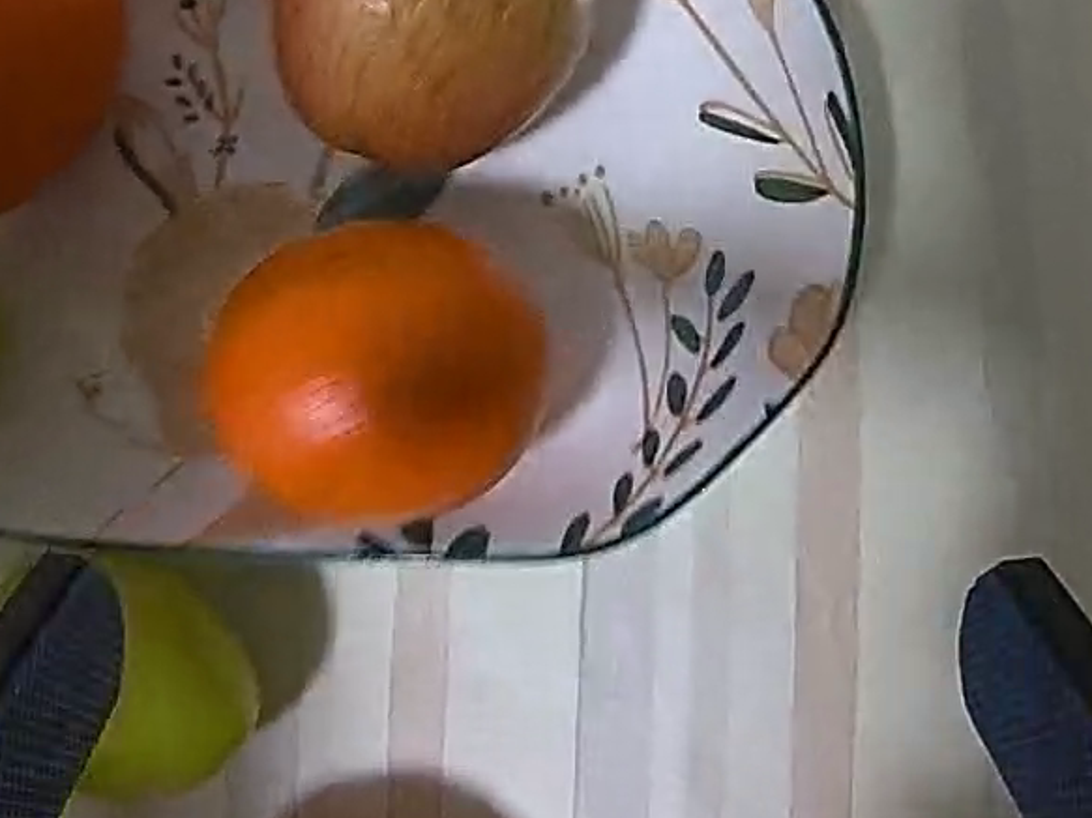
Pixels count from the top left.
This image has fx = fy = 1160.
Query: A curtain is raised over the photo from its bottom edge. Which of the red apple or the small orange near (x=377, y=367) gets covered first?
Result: The small orange.
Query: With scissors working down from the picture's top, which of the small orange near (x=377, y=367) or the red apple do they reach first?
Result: The red apple.
